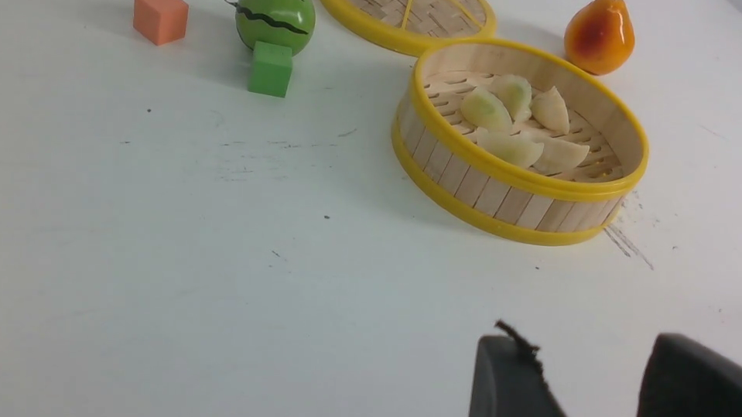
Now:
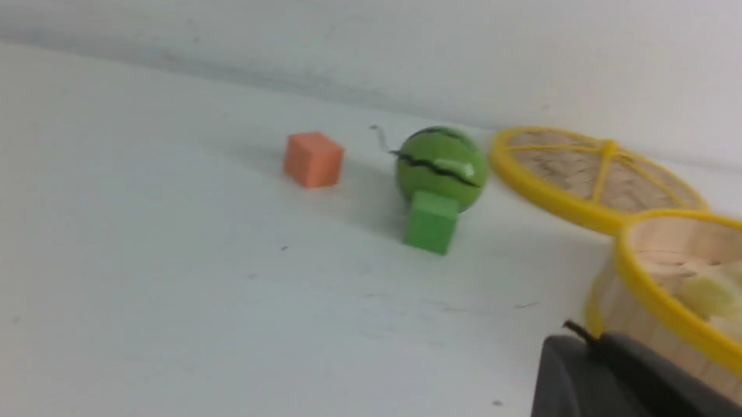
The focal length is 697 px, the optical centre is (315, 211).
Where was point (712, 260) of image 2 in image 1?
[488, 73]
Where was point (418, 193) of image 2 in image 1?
[258, 44]
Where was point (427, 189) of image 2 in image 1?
[265, 40]
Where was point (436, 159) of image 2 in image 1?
[271, 12]
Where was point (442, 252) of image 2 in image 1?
[282, 95]
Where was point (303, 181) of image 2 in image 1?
[154, 39]
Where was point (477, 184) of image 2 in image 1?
[306, 30]
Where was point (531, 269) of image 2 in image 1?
[353, 98]
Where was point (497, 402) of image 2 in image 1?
[326, 216]
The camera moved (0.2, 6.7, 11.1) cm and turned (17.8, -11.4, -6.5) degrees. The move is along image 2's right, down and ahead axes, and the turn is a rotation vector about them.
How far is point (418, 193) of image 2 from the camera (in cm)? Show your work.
Same point in image 1: (258, 44)
Lens distortion: small
Without the rotation = (258, 44) rotated by (-17.8, 11.4, 6.5) degrees = (404, 266)
Parallax in y = 266 - 193 = 73 px
Pixels from centre = 266 - 211 = 55 px
Depth = (focal length * move down - pixels from centre * move ahead) / parallax = (697 * 6.7 - 55 * 11.1) / 73 = (4669.9 - 610.5) / 73 = 4059.4 / 73 = 55.6 cm
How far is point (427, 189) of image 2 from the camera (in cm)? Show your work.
Same point in image 1: (265, 40)
Lens distortion: small
Without the rotation = (265, 40) rotated by (-17.8, 11.4, 6.5) degrees = (412, 263)
Parallax in y = 263 - 189 = 74 px
Pixels from centre = 263 - 211 = 52 px
Depth = (focal length * move down - pixels from centre * move ahead) / parallax = (697 * 6.7 - 52 * 11.1) / 74 = (4669.9 - 577.2) / 74 = 4092.7 / 74 = 55.3 cm
